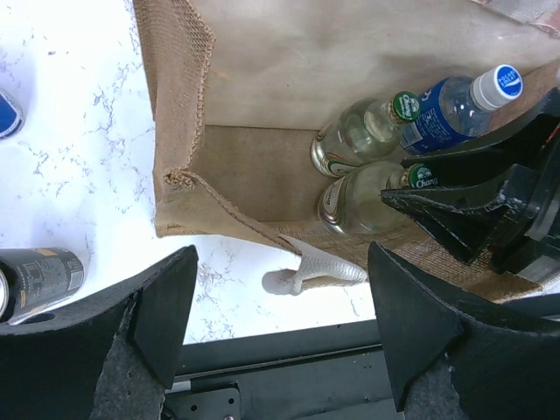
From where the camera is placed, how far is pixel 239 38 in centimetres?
26.5

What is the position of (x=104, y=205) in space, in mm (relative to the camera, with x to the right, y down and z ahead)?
(-196, -7, 369)

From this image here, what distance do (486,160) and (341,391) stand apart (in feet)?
1.070

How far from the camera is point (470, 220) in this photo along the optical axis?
0.215 m

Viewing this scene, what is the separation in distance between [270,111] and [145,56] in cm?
15.6

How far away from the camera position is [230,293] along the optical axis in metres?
0.397

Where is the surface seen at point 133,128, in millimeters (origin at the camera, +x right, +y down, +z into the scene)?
(-172, -94, 385)

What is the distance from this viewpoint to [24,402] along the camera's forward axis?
0.182 feet

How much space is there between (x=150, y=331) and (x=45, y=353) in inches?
1.71

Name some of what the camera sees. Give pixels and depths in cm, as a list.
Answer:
- canvas bag (254, 79): 33.4 cm
- can (39, 276): 25.9 cm
- table (79, 157): 36.7 cm

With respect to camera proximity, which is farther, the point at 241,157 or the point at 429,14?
the point at 241,157

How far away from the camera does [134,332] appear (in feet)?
0.286

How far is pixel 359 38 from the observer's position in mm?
285

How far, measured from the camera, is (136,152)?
0.384 m

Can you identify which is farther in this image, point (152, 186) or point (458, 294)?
point (152, 186)

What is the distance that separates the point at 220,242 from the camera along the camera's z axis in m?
0.398

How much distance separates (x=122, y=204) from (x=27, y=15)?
0.227 metres

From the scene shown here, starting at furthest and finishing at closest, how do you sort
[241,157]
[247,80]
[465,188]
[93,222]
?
1. [241,157]
2. [93,222]
3. [247,80]
4. [465,188]
